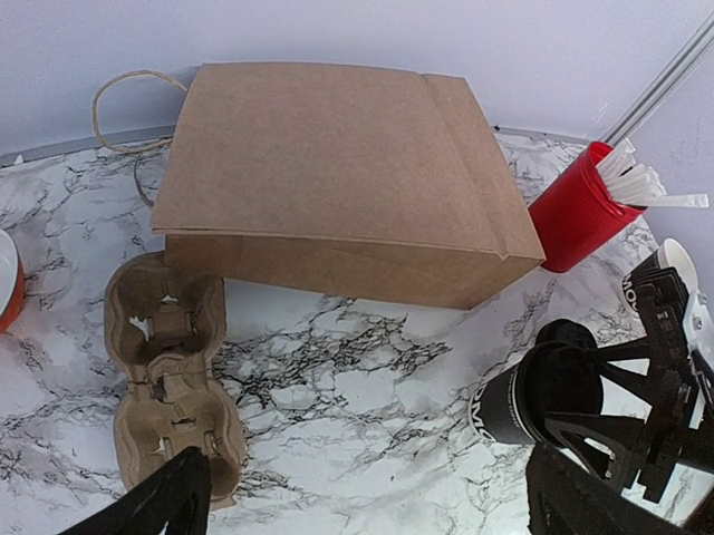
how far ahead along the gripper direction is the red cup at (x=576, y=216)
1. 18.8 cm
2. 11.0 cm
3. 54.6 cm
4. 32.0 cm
4.

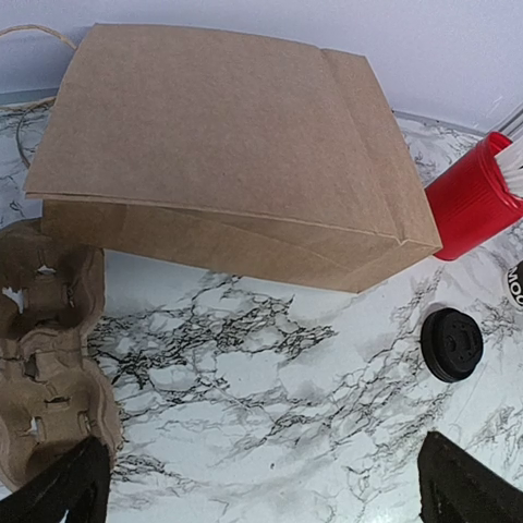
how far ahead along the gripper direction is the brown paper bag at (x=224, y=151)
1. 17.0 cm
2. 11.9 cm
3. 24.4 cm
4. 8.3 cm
1.

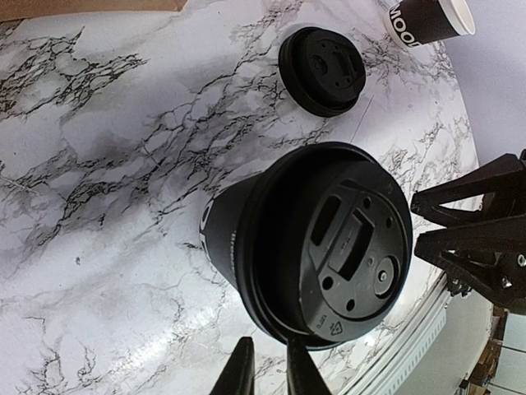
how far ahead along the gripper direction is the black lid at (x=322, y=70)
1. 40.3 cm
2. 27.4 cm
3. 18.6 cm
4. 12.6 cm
3.

